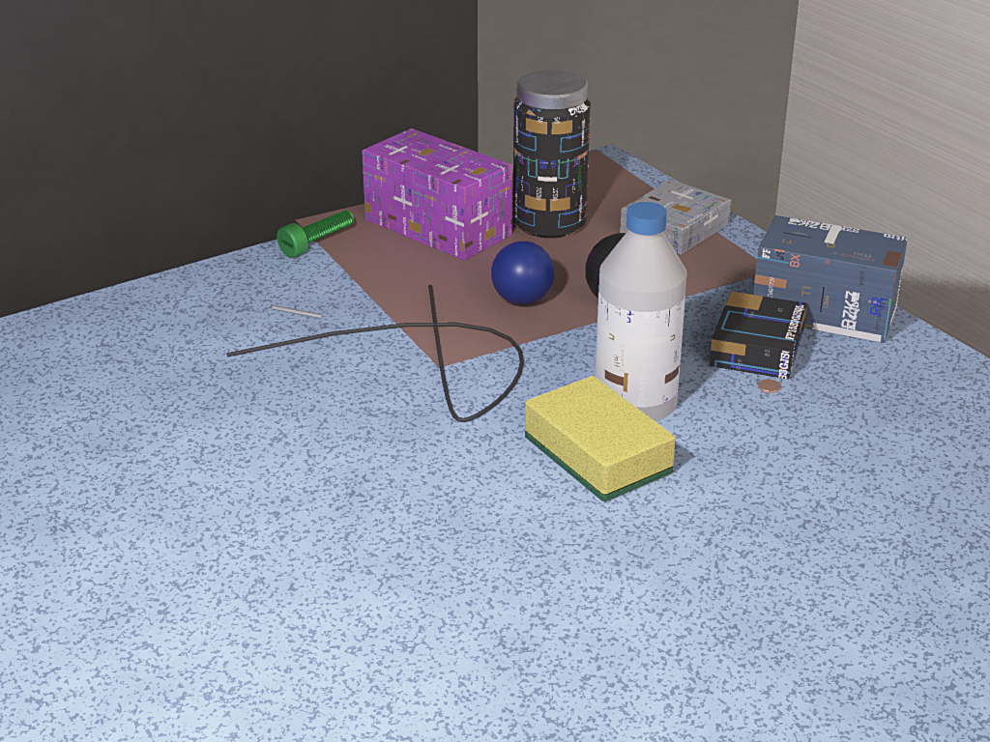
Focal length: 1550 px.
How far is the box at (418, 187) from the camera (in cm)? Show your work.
True size: about 15.2 cm
Edges: (362, 167), (511, 220)
Size in the image = sqrt((511 - 362)^2 + (220 - 167)^2) = 158 px
Depth = focal length * true size / size in the image = 1550 * 15.2 / 158 = 149.1 cm
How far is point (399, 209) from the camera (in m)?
1.483
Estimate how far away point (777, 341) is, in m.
1.279
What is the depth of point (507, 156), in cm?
348.2
